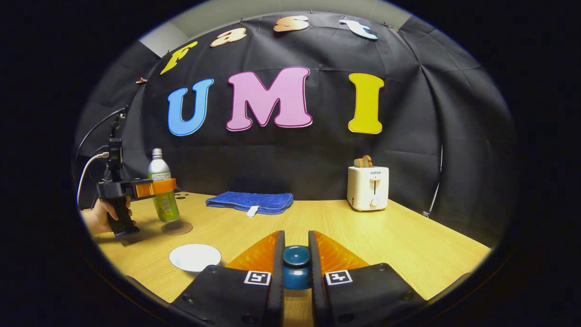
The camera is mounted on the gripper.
Of the coaster located at (176,228) and the towel located at (250,202), which sits deeper in the scene?
towel

The lid located at (296,262) closer than 0.04 m to the lens?
No

Is it point (350,240) or point (213,182) that's farther from the camera?
point (213,182)

